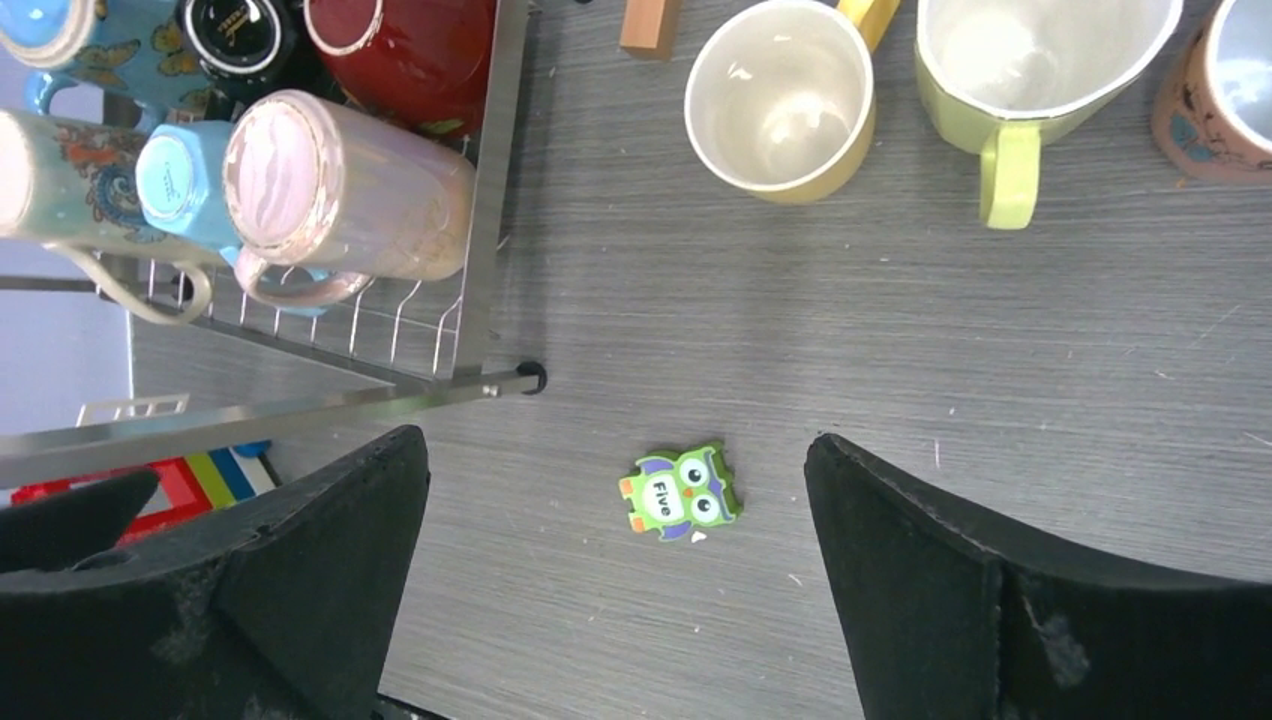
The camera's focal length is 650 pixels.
Which of the green owl toy or the small wooden block @ x=642, y=36 has the larger y coordinate if y increases upward in the image?
[A] the small wooden block
[B] the green owl toy
Answer: A
Plotting raw top-origin pixel (x, y) centers on a standard y-up chart, which point sits nearer the chart's bottom, the green owl toy or the yellow mug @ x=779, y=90?
[A] the green owl toy
[B] the yellow mug
Answer: B
